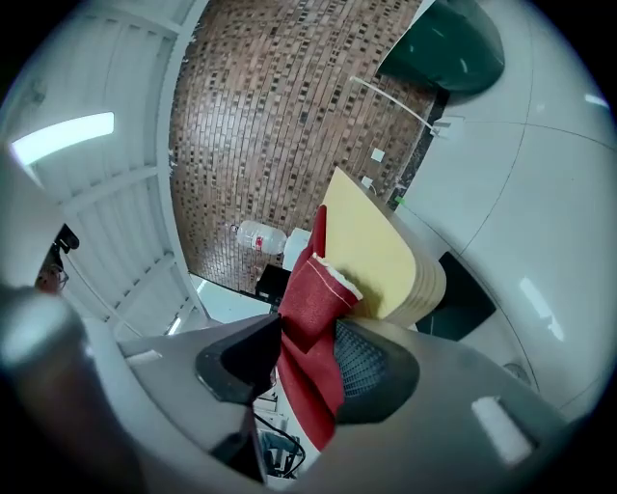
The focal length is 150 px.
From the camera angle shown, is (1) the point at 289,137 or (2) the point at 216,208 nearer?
(1) the point at 289,137

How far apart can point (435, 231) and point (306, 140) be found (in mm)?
1149

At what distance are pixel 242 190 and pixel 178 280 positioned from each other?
2691 millimetres

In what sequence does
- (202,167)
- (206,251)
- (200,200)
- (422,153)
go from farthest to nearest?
(206,251), (200,200), (202,167), (422,153)

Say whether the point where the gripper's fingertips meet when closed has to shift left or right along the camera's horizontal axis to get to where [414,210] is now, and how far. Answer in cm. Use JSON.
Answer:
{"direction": "right", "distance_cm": 85.7}

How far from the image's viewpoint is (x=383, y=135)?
0.933 m

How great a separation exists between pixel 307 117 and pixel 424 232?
1.216 m

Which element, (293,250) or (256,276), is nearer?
(293,250)

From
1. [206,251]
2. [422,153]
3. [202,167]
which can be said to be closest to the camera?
[422,153]

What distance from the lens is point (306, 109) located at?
0.893m

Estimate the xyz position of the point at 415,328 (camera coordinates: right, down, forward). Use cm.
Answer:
(62.3, 48.1, 65.8)

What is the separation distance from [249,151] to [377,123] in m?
1.093

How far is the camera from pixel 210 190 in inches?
52.66

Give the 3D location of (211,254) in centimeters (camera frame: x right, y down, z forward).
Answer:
(-134.8, 13.4, 186.4)

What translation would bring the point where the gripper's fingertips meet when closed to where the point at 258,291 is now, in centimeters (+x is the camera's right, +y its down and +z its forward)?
(-51.4, 46.1, 140.8)

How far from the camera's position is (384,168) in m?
1.079

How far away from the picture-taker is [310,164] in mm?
1140

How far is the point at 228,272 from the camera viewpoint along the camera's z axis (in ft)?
6.700

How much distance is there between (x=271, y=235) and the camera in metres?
1.254

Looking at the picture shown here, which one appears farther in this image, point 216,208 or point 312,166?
point 216,208

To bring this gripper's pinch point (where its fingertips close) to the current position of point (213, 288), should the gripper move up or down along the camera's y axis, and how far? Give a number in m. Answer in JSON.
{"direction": "down", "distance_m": 0.371}

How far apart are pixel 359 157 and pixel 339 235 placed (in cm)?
113.6

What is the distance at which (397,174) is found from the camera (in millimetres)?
1088

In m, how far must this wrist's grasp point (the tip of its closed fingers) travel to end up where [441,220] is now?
1.057

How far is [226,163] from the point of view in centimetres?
117.6

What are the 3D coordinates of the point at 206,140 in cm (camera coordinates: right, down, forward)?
(-94.5, -99.1, 104.9)

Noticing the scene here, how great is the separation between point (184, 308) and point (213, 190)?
327.0 centimetres
